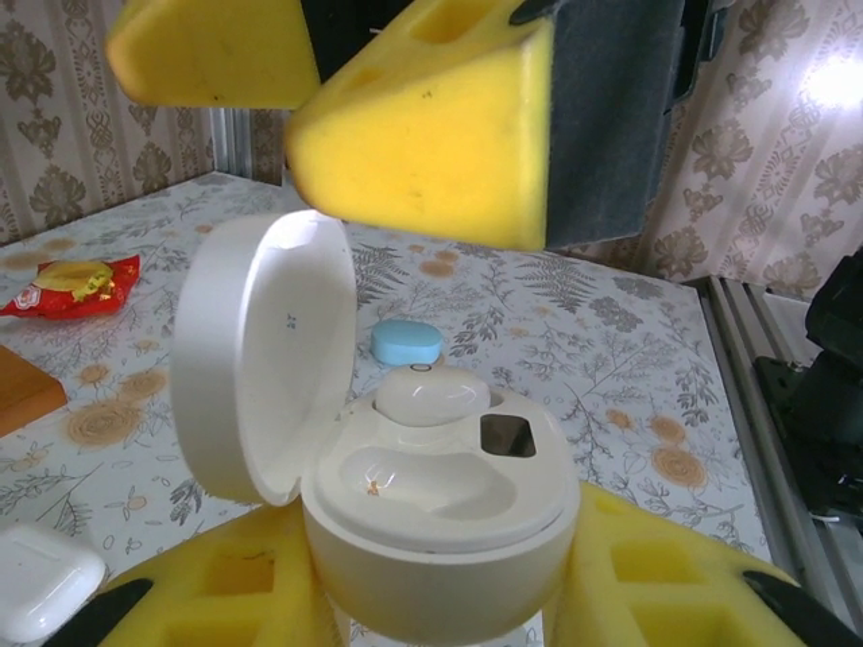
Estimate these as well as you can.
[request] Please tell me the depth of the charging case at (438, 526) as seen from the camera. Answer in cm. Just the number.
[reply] 6.0
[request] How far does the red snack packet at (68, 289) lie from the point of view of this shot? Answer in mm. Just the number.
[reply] 423
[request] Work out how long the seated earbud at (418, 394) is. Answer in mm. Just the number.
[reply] 20
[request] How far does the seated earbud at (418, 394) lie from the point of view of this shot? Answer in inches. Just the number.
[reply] 3.5
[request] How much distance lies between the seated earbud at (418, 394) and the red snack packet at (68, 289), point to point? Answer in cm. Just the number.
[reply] 45.0
